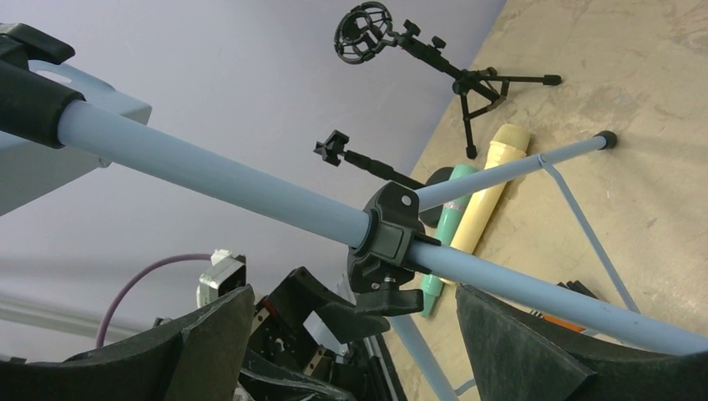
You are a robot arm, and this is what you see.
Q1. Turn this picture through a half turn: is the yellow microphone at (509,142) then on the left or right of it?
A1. Left.

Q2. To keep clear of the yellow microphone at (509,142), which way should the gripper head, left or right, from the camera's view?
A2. Left.

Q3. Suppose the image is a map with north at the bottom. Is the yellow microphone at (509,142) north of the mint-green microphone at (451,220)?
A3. No.

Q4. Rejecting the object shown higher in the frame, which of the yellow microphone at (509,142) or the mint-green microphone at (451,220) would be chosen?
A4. The mint-green microphone.

